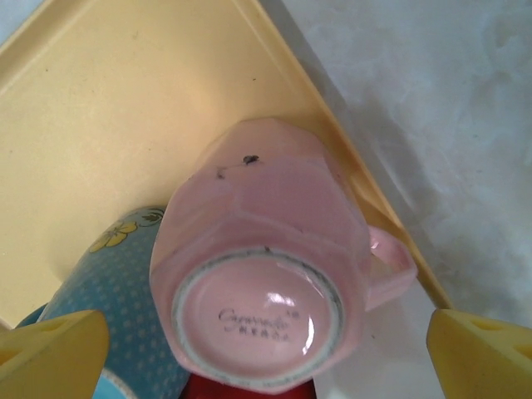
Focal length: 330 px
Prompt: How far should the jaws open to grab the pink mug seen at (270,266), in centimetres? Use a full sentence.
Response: The width of the pink mug seen at (270,266) is 6.9 centimetres.

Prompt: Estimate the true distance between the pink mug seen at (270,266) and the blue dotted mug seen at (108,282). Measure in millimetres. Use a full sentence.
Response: distance from the pink mug seen at (270,266) to the blue dotted mug seen at (108,282) is roughly 85 millimetres

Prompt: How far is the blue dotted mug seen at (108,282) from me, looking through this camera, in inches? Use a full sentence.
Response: The blue dotted mug seen at (108,282) lies at roughly 5.3 inches from the camera.

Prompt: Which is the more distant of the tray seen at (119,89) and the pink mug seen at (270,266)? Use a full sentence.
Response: Comparing the tray seen at (119,89) with the pink mug seen at (270,266), the object at greater depth is the tray.

